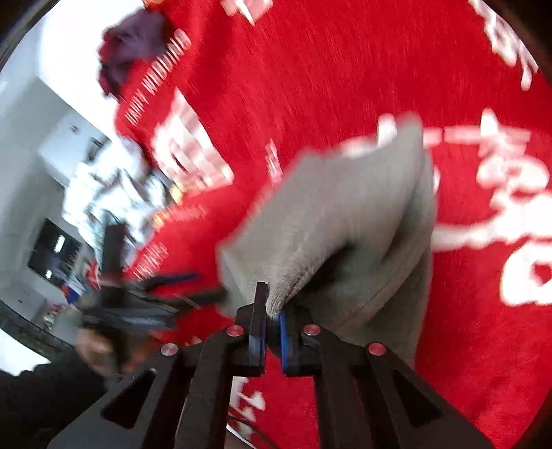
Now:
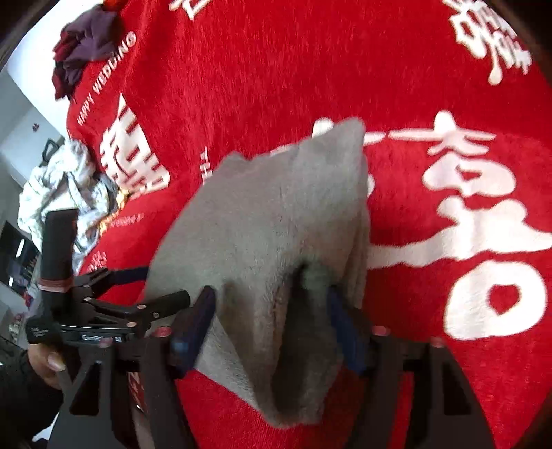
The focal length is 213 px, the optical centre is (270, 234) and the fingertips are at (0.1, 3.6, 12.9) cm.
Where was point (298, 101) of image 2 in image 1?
[365, 103]
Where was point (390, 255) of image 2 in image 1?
[453, 238]
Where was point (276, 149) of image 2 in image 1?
[346, 144]
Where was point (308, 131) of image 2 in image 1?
[374, 130]
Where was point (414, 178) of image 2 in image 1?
[468, 173]
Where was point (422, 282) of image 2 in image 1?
[479, 260]
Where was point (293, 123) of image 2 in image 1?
[360, 122]
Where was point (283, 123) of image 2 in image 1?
[351, 123]
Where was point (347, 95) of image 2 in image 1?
[407, 98]
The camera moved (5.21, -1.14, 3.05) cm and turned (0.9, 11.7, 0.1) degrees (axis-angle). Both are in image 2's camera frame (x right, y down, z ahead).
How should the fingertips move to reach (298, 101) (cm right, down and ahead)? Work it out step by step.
Match in image 1: (365, 103)
Lens distortion: too large to triangulate
Depth by eye ≈ 26.3 cm
Right of the camera ≈ 4.1 cm
Down from the camera ≈ -19.3 cm
From the fingertips = (right, down, depth) - fingertips = (4.1, -19.3, 26.3) - (0.1, 3.6, 12.9) = (4.0, -22.9, 13.4) cm
Between the fingers? no
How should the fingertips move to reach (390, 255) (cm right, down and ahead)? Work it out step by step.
Match in image 1: (453, 238)
Lens distortion: too large to triangulate
Depth by eye ≈ 15.5 cm
Right of the camera ≈ 9.9 cm
Down from the camera ≈ 1.8 cm
From the fingertips = (right, down, depth) - fingertips = (9.9, 1.8, 15.5) - (0.1, 3.6, 12.9) = (9.8, -1.8, 2.6) cm
Between the fingers? no
